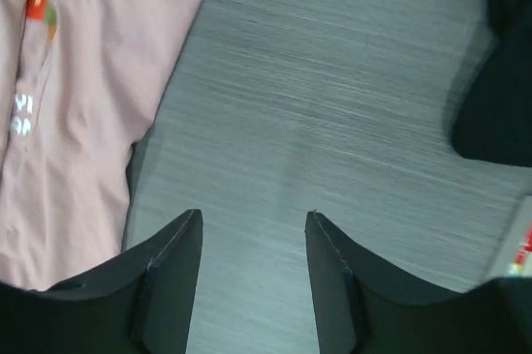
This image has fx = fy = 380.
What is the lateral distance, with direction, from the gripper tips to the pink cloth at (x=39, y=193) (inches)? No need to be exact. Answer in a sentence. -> Compared with the fingertips, the pink cloth at (x=39, y=193) sits off to the side by 8 in left.
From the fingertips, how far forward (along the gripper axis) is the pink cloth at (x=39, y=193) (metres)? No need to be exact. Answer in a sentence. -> In the pointing direction, the distance still to close between the jaws and the pink cloth at (x=39, y=193) is 0.12 m.
